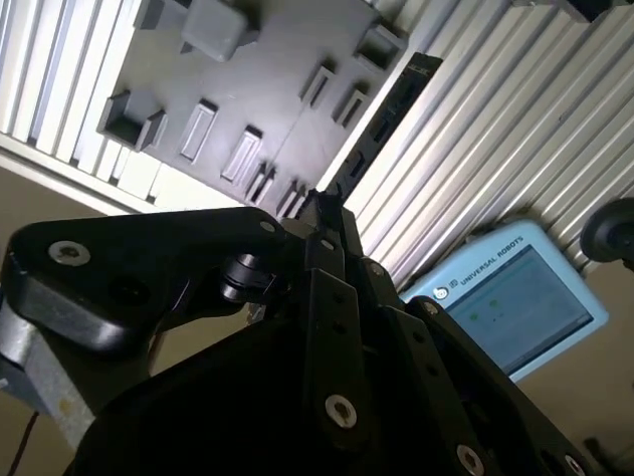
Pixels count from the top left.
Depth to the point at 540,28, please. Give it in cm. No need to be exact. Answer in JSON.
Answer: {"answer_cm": 35}
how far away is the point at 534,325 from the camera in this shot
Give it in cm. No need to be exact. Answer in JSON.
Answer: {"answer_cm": 48}
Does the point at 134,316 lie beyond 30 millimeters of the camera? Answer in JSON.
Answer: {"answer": true}
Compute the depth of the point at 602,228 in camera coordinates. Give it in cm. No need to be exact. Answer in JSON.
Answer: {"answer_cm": 45}
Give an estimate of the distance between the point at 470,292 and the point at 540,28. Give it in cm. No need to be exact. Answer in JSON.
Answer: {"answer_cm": 27}
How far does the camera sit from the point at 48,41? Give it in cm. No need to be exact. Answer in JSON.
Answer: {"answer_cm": 34}
